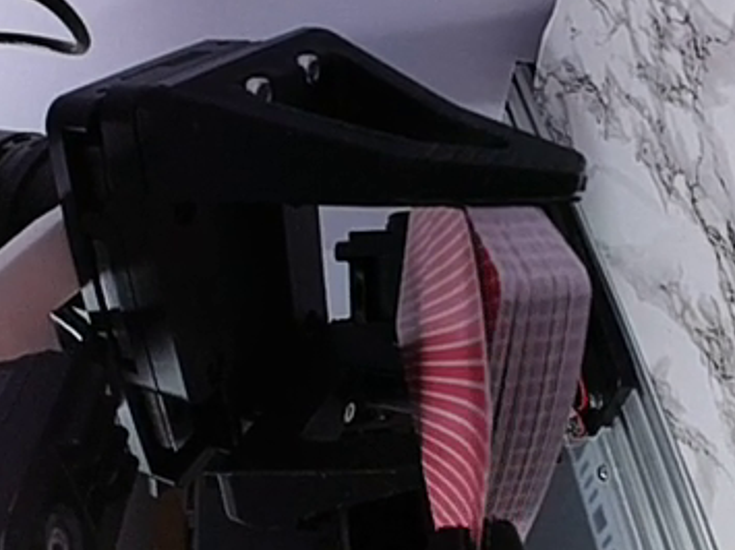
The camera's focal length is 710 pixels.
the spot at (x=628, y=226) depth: 38.8 centimetres
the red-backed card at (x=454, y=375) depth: 13.1 centimetres
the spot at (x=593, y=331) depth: 41.6 centimetres
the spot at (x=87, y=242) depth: 14.1 centimetres
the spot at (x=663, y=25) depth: 33.4 centimetres
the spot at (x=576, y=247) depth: 45.0 centimetres
